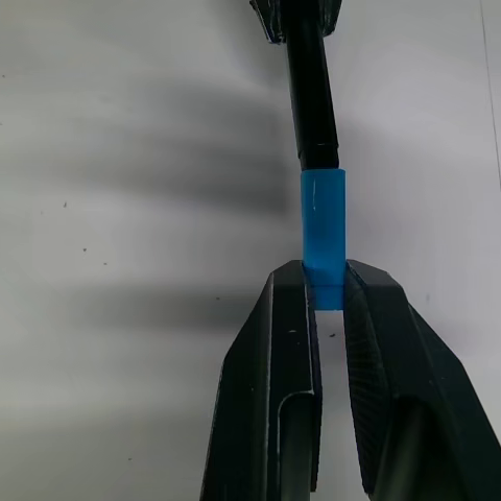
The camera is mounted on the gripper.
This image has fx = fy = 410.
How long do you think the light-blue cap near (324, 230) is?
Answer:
3.2 centimetres
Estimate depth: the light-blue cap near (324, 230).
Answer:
9.4 centimetres
